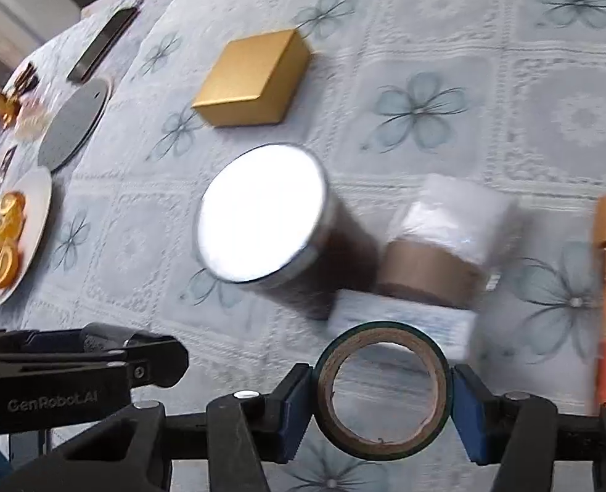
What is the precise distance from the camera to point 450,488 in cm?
22.3

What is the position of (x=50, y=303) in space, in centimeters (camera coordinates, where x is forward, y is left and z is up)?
(47.4, 29.4, -6.1)

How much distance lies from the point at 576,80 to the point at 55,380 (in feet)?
1.167

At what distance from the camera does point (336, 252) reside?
24.2 cm

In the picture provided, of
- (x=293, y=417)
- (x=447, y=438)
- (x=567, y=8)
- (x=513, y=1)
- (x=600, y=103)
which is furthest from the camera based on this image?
(x=513, y=1)

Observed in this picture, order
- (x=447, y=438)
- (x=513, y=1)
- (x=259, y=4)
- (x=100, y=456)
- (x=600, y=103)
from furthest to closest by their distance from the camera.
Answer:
(x=259, y=4) → (x=513, y=1) → (x=600, y=103) → (x=447, y=438) → (x=100, y=456)

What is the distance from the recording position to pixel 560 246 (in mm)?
245

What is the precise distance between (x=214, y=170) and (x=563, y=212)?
29.0 cm

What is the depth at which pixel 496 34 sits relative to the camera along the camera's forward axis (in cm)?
32.9

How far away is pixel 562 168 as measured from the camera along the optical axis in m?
0.262

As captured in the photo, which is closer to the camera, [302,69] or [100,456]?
[100,456]

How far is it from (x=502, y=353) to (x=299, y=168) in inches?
5.96

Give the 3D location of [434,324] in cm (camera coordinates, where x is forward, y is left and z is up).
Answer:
(21.3, -6.2, -3.8)

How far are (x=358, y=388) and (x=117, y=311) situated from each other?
0.250 metres

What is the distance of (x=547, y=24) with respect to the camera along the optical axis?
0.311 meters

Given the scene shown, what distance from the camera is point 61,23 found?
211.1 centimetres

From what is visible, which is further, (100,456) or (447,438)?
(447,438)

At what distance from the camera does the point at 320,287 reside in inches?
9.87

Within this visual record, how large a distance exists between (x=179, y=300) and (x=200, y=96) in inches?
7.29

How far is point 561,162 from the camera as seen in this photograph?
0.264 m

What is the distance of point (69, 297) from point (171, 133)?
0.672 ft

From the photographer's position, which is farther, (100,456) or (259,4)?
(259,4)

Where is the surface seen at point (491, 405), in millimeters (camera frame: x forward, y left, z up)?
(97, -43, -37)
